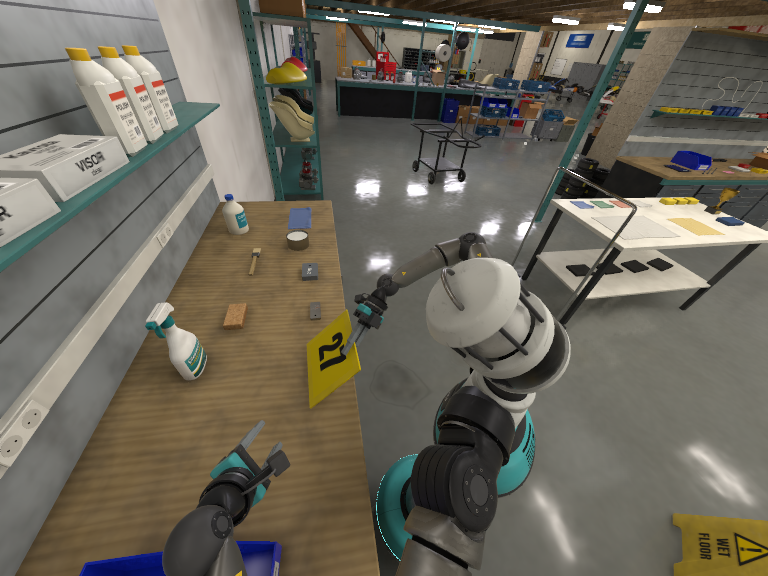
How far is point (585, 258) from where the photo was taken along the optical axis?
2.63 metres

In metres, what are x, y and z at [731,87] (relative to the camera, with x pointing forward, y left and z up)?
(3.151, -3.968, 2.290)

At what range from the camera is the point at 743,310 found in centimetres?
272.9

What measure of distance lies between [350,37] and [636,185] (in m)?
17.26

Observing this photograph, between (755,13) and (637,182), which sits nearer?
(637,182)

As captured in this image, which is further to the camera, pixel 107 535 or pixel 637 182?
pixel 637 182

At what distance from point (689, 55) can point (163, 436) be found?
510.9cm

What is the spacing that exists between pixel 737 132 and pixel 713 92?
93.6 centimetres

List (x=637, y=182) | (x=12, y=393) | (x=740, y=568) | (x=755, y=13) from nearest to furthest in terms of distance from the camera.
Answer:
(x=12, y=393), (x=740, y=568), (x=637, y=182), (x=755, y=13)

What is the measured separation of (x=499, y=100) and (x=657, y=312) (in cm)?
704.9

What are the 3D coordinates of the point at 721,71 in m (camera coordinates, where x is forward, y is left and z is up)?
(3.009, -3.681, 2.361)

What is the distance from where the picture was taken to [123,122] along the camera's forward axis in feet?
2.29

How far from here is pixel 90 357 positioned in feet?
2.43

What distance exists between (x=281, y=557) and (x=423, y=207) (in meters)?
3.88

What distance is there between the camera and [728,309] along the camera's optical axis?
2.72 m

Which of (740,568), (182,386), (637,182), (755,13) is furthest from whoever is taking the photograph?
(755,13)

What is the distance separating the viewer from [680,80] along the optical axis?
2.99 meters

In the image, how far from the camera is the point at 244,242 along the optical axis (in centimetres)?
144.1

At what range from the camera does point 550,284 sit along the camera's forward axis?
9.240 ft

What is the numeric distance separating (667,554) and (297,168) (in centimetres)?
528.7

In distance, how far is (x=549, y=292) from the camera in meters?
2.72

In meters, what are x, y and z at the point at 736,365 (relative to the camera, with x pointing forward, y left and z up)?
(2.197, -2.807, -0.617)
